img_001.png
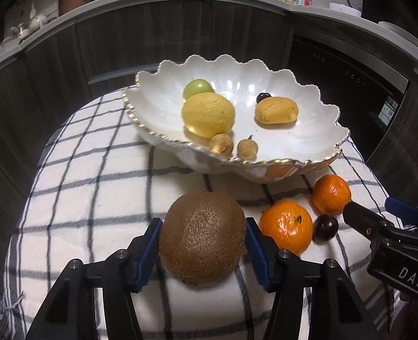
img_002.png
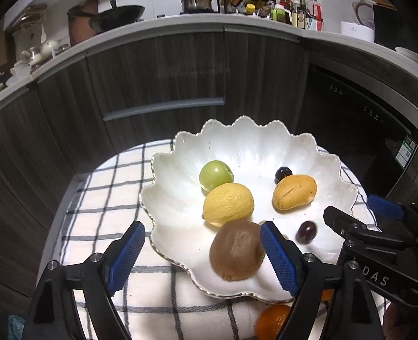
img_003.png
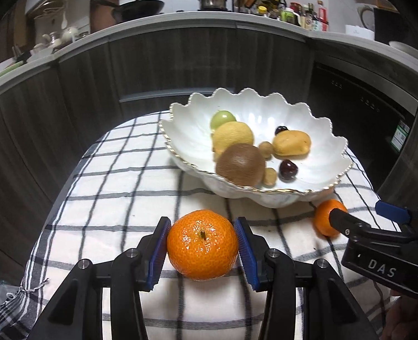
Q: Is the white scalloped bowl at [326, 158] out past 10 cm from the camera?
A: yes
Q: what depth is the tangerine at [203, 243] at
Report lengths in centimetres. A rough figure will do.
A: 9
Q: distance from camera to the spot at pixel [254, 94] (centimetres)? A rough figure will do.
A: 33
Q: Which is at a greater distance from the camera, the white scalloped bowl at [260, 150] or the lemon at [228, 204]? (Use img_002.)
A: white scalloped bowl
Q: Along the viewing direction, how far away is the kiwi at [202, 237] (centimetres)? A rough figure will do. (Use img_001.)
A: 9
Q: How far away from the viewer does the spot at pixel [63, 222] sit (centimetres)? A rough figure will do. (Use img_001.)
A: 12
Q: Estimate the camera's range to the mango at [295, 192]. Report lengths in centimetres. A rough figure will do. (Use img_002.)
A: 21
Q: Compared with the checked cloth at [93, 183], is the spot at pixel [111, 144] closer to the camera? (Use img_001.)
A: no
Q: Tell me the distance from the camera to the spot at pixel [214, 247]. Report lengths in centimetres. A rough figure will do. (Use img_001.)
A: 8
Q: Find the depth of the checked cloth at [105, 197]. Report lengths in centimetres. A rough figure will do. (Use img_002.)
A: 26
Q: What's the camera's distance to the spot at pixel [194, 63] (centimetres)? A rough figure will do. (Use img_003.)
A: 67
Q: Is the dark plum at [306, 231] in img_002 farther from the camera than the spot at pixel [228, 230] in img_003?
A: yes
